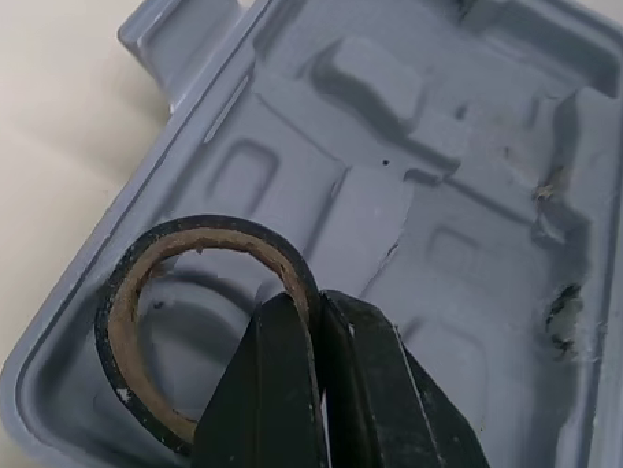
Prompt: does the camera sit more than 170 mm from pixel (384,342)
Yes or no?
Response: no

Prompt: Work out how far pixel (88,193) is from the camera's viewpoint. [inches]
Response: approximately 5.1 in

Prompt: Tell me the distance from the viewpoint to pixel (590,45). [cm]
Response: approximately 19.0 cm

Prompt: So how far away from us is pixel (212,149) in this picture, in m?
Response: approximately 0.140 m

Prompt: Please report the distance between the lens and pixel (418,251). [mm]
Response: approximately 148 mm

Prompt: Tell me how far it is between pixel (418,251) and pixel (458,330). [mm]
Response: approximately 23 mm

